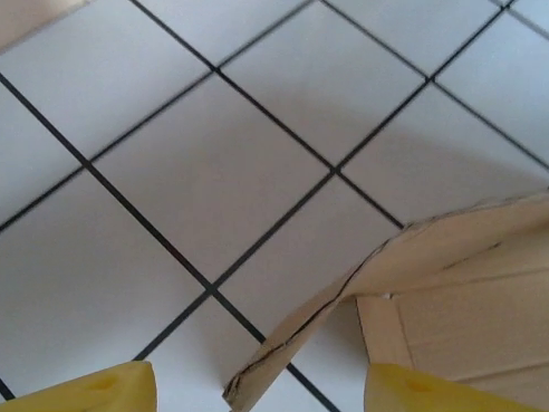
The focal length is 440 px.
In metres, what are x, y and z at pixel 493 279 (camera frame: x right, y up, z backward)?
(0.120, -0.040, -0.244)

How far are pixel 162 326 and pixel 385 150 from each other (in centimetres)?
16.4

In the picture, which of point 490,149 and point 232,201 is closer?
point 232,201

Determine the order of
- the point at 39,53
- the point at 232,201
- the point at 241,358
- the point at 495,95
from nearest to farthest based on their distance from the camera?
the point at 241,358 < the point at 232,201 < the point at 39,53 < the point at 495,95

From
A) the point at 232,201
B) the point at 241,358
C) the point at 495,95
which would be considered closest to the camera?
the point at 241,358

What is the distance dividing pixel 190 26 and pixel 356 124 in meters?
0.128

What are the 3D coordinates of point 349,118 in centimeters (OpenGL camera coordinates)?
(4.6, 5.4, -27.8)

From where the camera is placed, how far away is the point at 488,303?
238 mm

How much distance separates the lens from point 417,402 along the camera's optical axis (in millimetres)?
72

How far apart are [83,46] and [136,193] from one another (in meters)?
0.111

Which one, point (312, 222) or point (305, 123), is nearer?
point (312, 222)

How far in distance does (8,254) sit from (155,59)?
0.145 metres

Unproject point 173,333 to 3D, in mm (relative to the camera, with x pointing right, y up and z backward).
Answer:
(-49, -62, -211)

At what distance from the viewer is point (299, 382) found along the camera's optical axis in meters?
0.209

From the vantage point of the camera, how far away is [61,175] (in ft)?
0.779

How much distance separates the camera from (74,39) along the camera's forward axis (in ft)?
0.909

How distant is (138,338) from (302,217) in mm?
107

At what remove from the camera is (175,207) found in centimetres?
23.9

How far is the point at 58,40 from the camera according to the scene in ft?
0.903

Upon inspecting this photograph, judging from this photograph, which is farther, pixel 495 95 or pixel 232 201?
pixel 495 95

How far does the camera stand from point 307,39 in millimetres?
301

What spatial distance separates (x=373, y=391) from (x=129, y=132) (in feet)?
0.693

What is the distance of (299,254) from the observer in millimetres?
236
